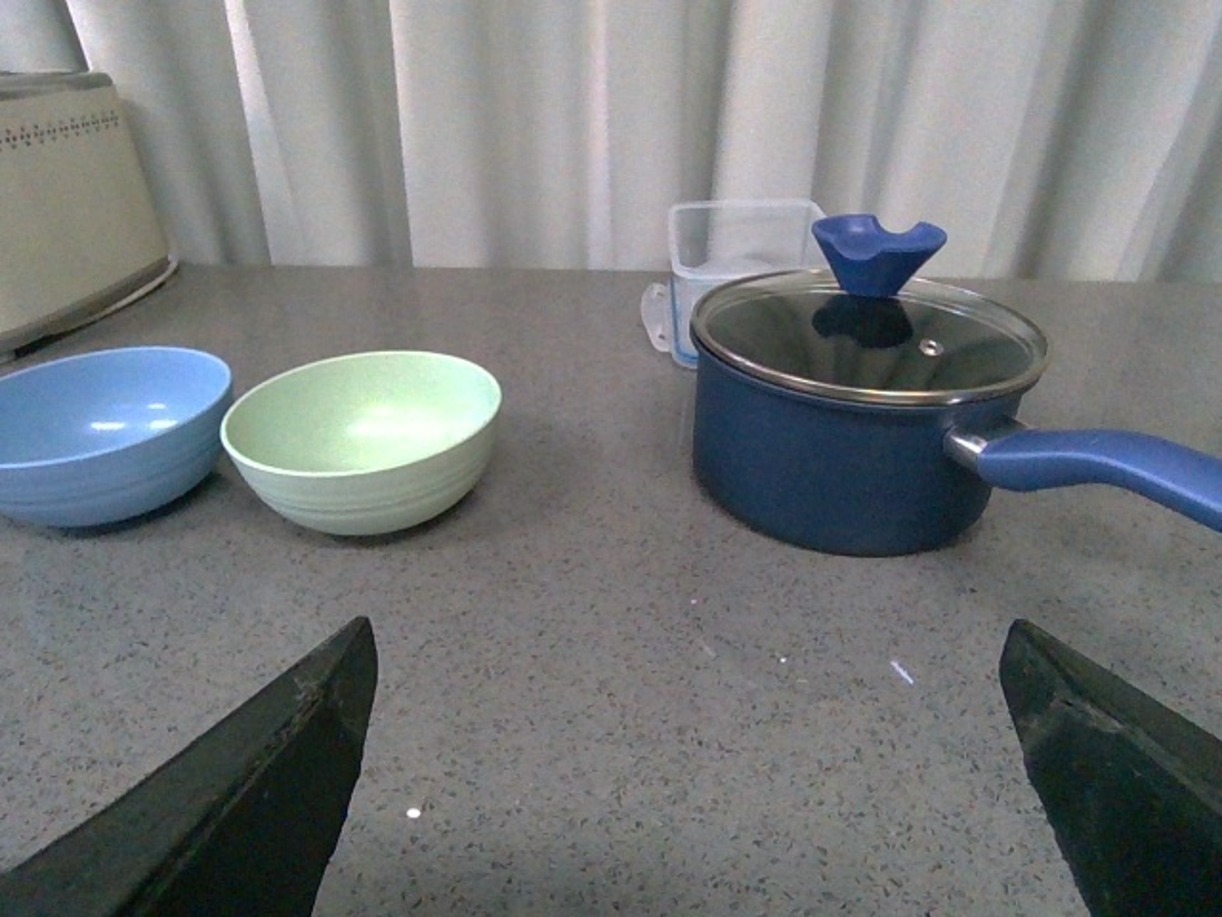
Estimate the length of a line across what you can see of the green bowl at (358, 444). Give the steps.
True size ~ 12.2 cm
Edges: (224, 443), (491, 443)
Apparent size = 491 - 224 = 267 px
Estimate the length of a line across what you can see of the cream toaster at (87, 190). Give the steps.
True size ~ 19.9 cm
Edges: (87, 73), (87, 319)
Apparent size = 319 - 73 = 246 px
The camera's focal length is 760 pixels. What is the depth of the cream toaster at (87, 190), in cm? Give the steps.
Distance from the camera = focal length * true size / apparent size = 760 * 19.9 / 246 = 61.5 cm
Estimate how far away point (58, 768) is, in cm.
25.8
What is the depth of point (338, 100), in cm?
69.1
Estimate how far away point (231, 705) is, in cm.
28.2
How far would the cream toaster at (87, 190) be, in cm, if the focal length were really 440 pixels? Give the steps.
Distance from the camera = focal length * true size / apparent size = 440 * 19.9 / 246 = 35.6 cm
